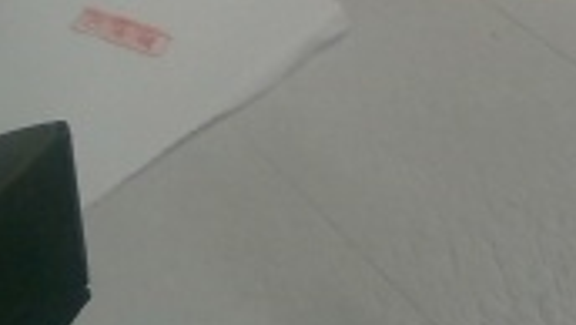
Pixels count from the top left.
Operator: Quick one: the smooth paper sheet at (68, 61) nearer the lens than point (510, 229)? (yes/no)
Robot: No
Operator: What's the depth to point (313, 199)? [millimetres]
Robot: 207 mm
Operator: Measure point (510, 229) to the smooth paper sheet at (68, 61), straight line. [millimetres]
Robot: 149 mm
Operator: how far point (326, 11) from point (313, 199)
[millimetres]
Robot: 70 mm
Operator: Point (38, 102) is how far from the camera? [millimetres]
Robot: 237 mm
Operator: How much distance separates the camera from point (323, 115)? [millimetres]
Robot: 221 mm
